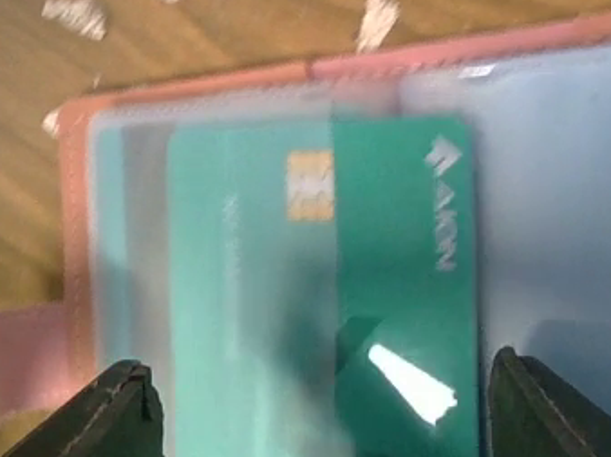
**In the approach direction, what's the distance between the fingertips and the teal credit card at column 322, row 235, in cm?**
2.4

